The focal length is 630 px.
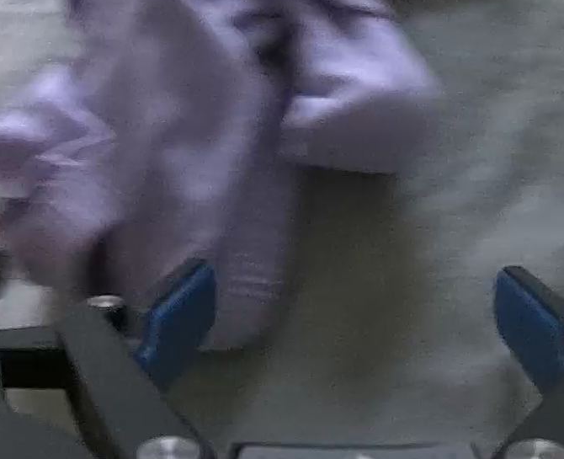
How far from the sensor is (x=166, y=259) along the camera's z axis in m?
0.178

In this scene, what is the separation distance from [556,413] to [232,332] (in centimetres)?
12.1

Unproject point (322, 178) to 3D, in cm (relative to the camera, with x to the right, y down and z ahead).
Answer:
(1.3, -1.6, 20.0)

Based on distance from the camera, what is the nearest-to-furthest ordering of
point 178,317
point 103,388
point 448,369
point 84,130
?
point 103,388 → point 178,317 → point 448,369 → point 84,130

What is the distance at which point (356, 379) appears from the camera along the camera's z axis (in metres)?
0.170

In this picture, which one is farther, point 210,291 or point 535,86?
point 535,86

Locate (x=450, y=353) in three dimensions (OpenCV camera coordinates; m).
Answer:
(0.045, 0.035, 0.164)

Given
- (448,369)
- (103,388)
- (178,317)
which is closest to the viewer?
(103,388)

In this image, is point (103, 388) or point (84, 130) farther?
point (84, 130)

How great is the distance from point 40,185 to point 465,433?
0.469 feet

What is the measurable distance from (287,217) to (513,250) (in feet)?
0.217

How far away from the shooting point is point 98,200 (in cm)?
18.2

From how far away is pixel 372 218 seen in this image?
18.9 cm

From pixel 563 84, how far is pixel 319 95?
8.0cm

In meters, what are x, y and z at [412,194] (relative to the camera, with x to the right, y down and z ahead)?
(0.039, -0.010, 0.187)

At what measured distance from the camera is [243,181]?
177 mm

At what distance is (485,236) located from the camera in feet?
0.567

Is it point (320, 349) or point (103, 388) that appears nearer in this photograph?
point (103, 388)

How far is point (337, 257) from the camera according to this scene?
0.188 metres

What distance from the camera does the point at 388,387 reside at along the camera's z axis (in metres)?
0.166

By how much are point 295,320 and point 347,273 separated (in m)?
0.021

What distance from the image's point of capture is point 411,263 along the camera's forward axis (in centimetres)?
17.8

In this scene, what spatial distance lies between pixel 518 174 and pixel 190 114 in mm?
98
